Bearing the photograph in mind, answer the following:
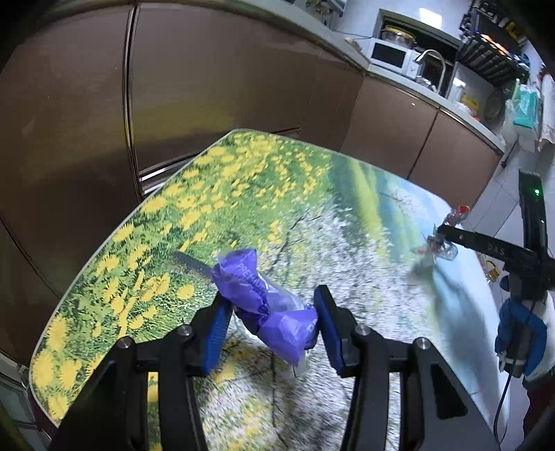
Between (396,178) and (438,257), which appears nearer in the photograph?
(438,257)

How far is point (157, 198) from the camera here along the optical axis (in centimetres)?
24.0

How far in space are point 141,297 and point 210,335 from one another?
11.6 cm

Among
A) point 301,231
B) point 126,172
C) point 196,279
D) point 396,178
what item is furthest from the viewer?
point 396,178

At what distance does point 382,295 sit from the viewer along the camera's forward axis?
19.6 cm

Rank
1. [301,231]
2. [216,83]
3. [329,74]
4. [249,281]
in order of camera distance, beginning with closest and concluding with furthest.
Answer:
[249,281] → [301,231] → [216,83] → [329,74]

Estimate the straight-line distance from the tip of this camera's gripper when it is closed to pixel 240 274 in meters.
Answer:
0.039

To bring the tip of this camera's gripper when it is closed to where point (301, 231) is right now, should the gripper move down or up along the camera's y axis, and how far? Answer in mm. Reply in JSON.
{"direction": "up", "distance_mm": 38}

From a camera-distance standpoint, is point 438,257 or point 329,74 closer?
point 438,257

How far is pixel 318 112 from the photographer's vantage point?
0.718 m

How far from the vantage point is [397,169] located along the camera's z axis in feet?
3.416

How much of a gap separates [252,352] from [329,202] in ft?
0.740

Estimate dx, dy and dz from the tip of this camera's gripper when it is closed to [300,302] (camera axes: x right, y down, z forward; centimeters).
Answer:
(1.4, 0.2, -2.0)

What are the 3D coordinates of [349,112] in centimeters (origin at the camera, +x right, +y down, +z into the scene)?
(40.9, -66.2, 98.1)

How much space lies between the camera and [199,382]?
0.376 feet

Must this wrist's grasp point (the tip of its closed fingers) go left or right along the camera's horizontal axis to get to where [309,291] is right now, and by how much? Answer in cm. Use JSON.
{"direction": "right", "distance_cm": 3.2}

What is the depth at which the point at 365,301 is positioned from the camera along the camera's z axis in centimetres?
18.6

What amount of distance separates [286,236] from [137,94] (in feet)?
1.005

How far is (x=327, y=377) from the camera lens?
13.1 cm

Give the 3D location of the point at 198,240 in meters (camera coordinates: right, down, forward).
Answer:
(-0.077, 0.007, 0.205)

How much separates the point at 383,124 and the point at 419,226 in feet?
3.111

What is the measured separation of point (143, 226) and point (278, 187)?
18.7cm

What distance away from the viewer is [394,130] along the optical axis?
0.936 meters

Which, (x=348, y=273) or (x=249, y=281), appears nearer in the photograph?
(x=249, y=281)

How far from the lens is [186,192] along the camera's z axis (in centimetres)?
25.8

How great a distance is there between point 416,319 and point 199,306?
0.705 ft

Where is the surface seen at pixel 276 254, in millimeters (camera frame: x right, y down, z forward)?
(2, 21, 211)
